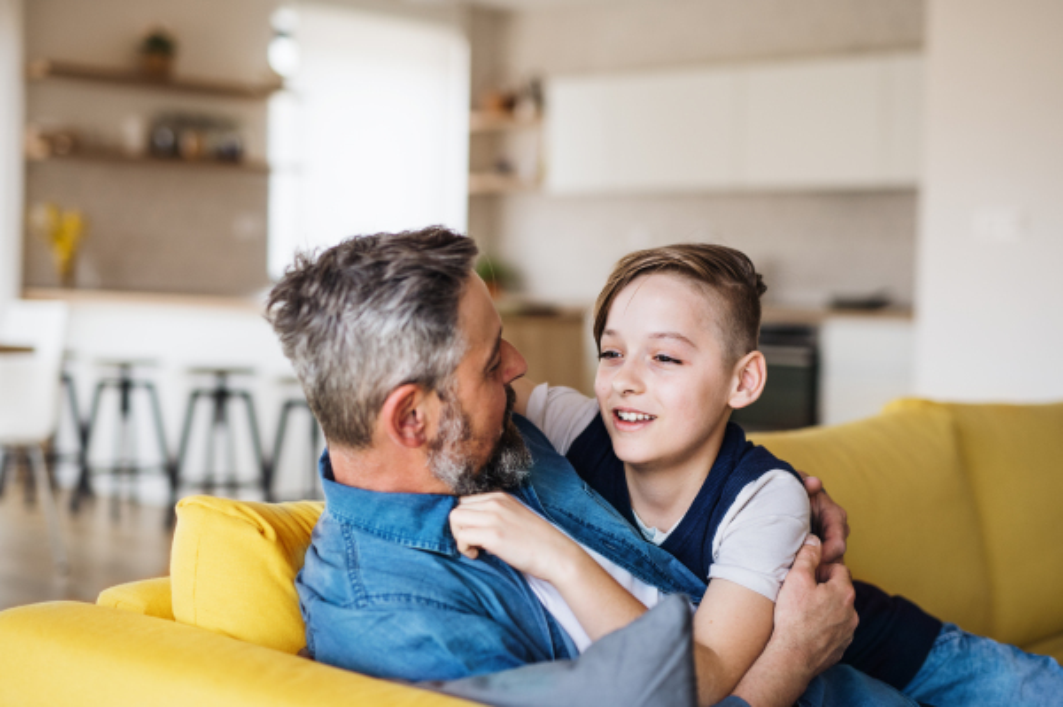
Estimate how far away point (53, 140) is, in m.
6.24
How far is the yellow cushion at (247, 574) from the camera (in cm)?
126.1
